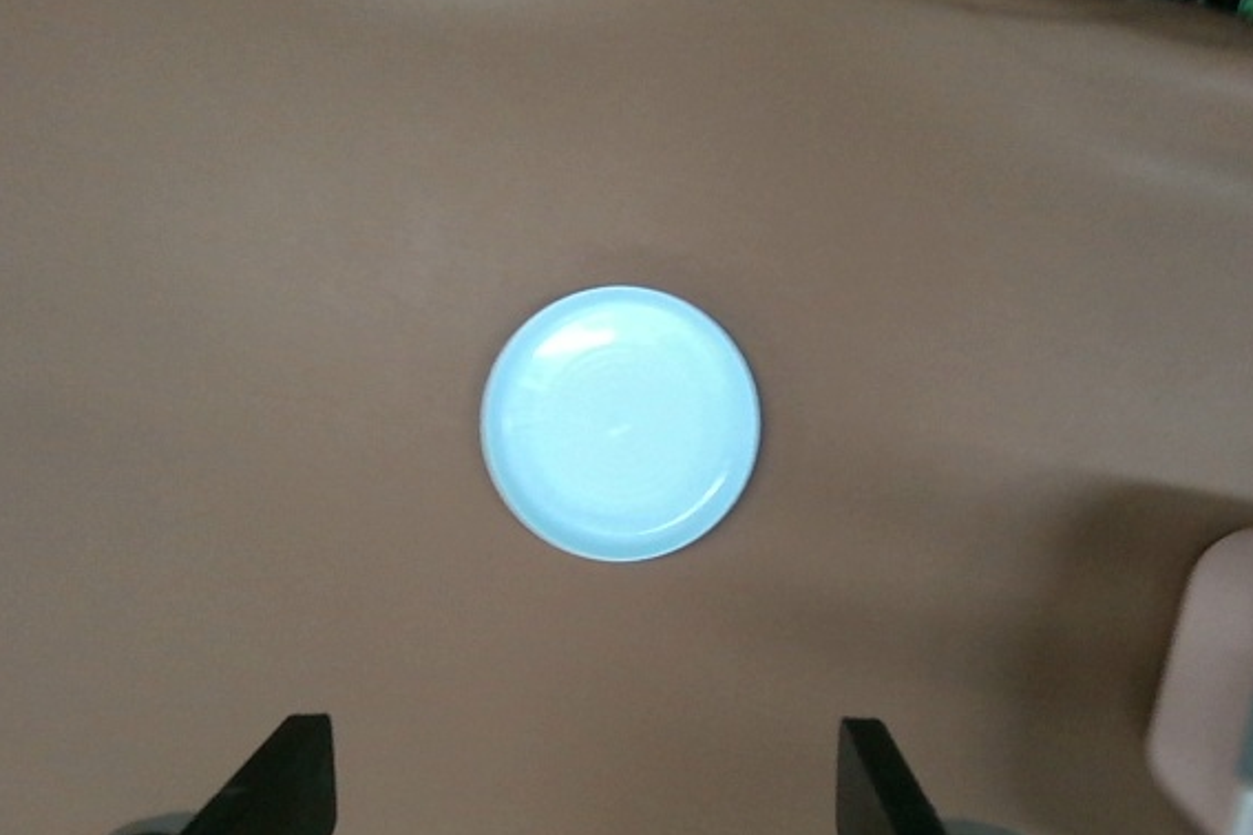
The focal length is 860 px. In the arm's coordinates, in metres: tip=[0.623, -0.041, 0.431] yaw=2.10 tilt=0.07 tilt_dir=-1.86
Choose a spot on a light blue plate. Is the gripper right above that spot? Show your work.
Light blue plate: at (619, 420)
Going straight down, the gripper lands at: (656, 510)
Error right in the image ~ -0.024 m
Error up in the image ~ 0.062 m
Image right, in the arm's axes = (cos(yaw), sin(yaw)) = (cos(2.10), sin(2.10)) = (-0.505, 0.863)
Image up, in the arm's axes = (-sin(yaw), cos(yaw)) = (-0.863, -0.505)
Move = error right * image right + error up * image up = -0.024 * (-0.505, 0.863) + 0.062 * (-0.863, -0.505) = (-0.041, -0.052) m
New position = tip + move = (0.623, -0.041) + (-0.041, -0.052) = (0.582, -0.093) m
Length of the move = sqrt((-0.041)**2 + (-0.052)**2) = 0.066 m
Lined up (within 0.02 m)? 0.066 >= 0.02, so no
